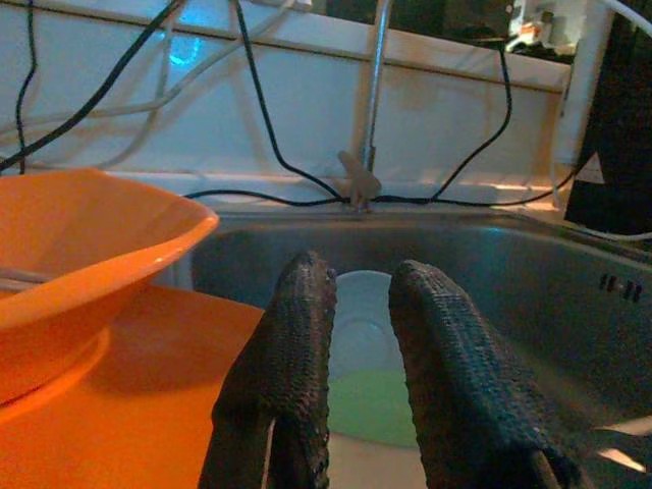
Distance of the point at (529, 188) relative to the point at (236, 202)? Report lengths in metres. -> Around 0.528 metres
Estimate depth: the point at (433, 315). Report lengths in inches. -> Around 2.9 inches
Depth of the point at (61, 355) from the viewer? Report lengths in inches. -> Around 6.0 inches
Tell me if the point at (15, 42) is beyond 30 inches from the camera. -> No
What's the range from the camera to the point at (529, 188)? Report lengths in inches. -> Around 28.9 inches
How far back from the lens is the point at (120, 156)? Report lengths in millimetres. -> Around 483 millimetres
